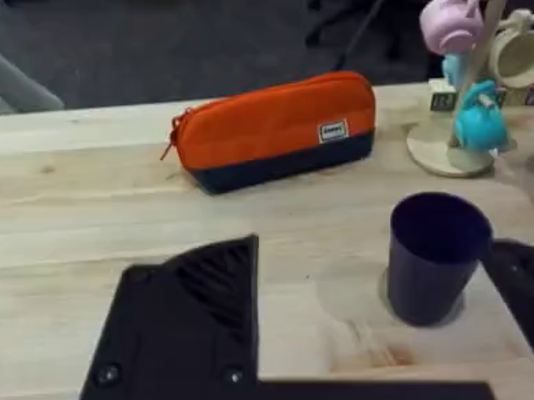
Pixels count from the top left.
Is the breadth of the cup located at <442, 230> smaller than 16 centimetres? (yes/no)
Yes
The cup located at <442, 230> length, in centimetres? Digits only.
11.5
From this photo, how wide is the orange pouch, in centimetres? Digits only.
10.3
